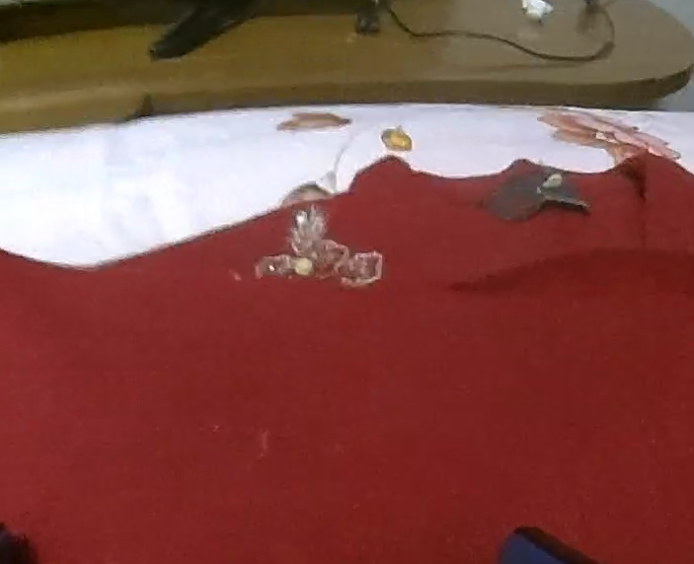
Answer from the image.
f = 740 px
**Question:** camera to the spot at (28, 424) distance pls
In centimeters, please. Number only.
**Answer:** 15.6

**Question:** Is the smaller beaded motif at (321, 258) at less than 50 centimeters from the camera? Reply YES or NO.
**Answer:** YES

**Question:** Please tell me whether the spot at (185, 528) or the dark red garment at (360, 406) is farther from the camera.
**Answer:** dark red garment at (360, 406)

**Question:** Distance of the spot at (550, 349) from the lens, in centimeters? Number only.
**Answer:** 20.9

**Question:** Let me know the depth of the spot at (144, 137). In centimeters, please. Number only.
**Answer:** 31.6

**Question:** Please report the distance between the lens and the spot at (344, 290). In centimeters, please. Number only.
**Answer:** 21.9

